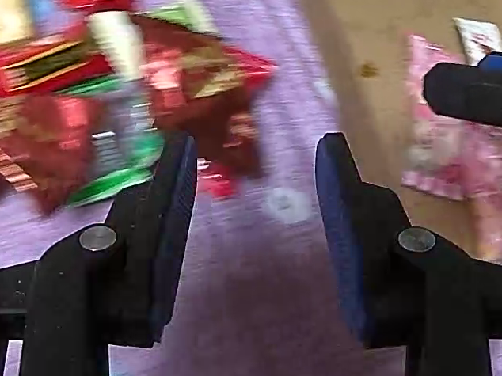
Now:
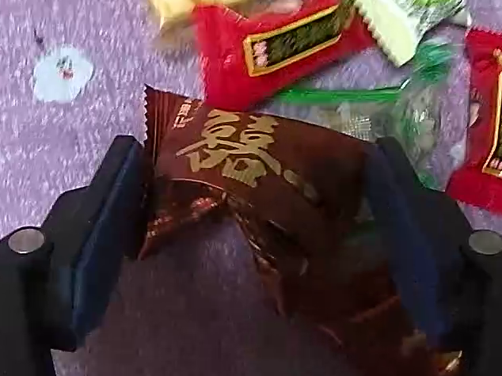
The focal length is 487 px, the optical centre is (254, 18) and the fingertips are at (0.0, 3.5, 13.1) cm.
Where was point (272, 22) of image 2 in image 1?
[29, 53]
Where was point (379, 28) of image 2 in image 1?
[117, 54]
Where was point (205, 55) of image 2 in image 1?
out of view
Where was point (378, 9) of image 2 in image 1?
[116, 40]
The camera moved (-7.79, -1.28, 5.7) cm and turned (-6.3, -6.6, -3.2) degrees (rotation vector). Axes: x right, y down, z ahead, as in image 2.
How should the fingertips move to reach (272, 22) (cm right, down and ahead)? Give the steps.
Same point in image 1: (29, 53)
Lens distortion: too large to triangulate
Depth by eye ~ 13.8 cm
Right of the camera = (x - centre x) * depth / focal length = (272 - 254) * 13.8 / 487 = 0.5 cm
Down from the camera = (y - centre y) * depth / focal length = (22 - 18) * 13.8 / 487 = 0.1 cm
Offset = (right, down, depth) - fingertips = (0.5, 0.1, 13.8) - (0.0, 3.5, 13.1) = (0.5, -3.4, 0.7) cm
Would the fingertips close on that exact spot? no
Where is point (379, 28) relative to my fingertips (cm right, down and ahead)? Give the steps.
Same point in image 1: (117, 54)
Lens distortion: small
Without the rotation = (117, 54) rotated by (6.3, 6.6, 3.2) degrees = (176, -6)
Shift in x = 176 - 379 = -203 px
Pixels from centre = 176 - 254 = -78 px
Depth = (focal length * move right - pixels from centre * move ahead) / shift = (487 * (-7.79) - (-78) * 5.7) / (-203) = (-3793.73 - (-444.6)) / (-203) = -3349.13 / (-203) = 16.5 cm
Right of the camera ~ 4.4 cm
Down from the camera ~ 0.4 cm
Offset = (right, down, depth) - fingertips = (4.4, 0.4, 16.5) - (0.0, 3.5, 13.1) = (4.4, -3.1, 3.4) cm
Would the fingertips close on that exact spot? no
